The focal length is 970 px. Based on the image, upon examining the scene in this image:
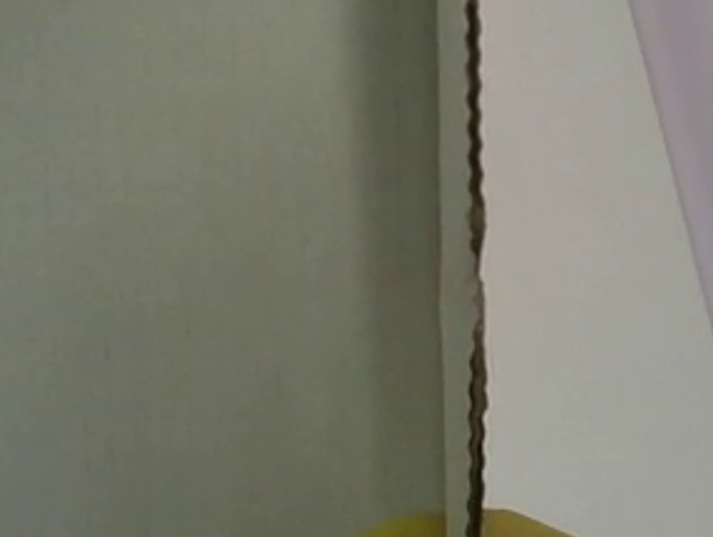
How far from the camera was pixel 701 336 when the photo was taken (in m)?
0.481

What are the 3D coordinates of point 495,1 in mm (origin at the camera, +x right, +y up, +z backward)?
(56, 107, -379)

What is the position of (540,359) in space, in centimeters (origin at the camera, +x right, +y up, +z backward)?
(7.0, -3.4, -36.6)

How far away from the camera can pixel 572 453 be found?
0.372 m

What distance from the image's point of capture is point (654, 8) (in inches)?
19.60

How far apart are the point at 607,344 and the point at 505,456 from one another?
0.300ft

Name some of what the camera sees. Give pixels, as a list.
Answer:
- paper box (137, 210)

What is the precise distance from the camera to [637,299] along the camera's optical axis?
0.435 m

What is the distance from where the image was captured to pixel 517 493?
0.343m

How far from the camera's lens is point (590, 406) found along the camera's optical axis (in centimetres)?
38.7

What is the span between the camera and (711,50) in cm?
48.4

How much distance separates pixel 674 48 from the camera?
0.497 metres
